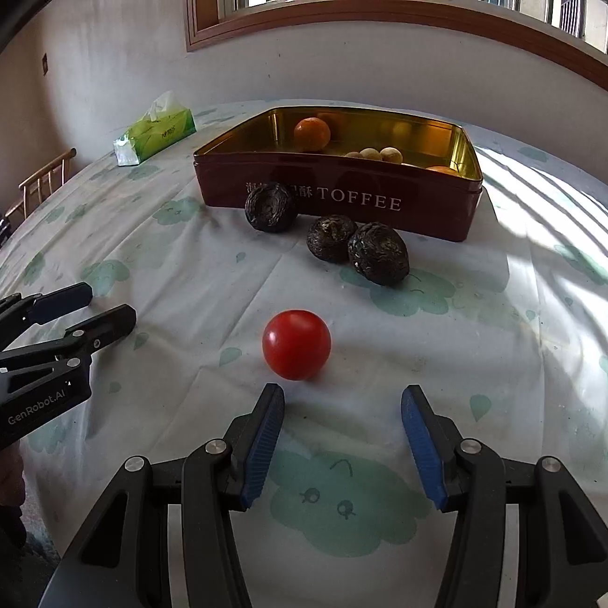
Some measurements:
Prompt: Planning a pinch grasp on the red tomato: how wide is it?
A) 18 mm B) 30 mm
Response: B

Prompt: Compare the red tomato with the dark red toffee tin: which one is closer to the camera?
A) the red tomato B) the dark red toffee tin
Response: A

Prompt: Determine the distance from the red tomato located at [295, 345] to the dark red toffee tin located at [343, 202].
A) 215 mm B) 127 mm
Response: B

